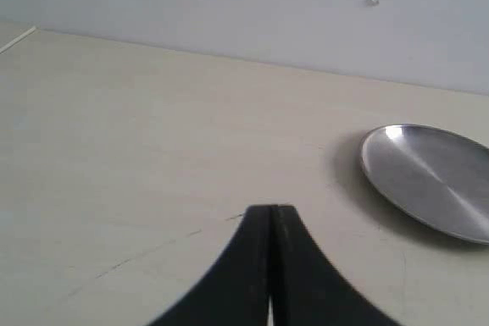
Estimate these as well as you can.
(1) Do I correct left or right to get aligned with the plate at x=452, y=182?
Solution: right
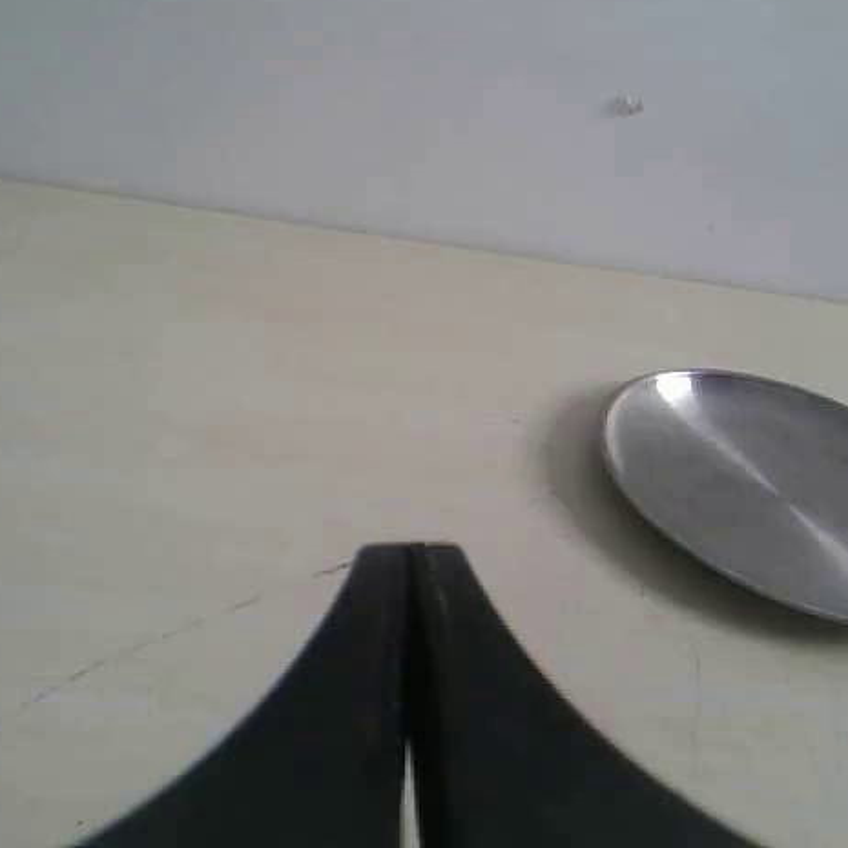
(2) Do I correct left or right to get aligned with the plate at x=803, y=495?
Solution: right
